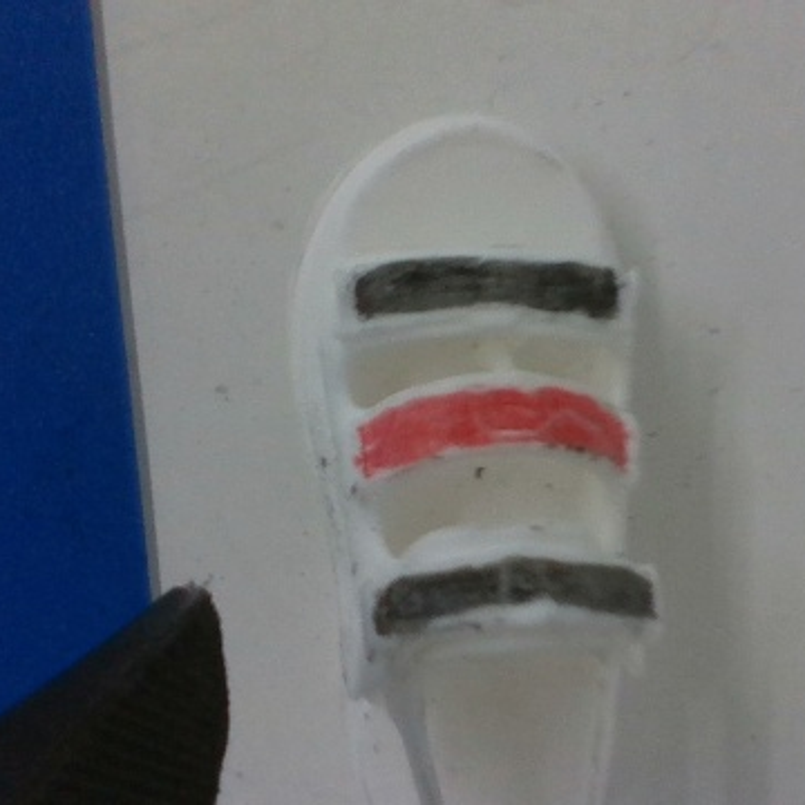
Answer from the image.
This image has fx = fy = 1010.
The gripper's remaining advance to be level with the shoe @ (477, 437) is 4 cm.
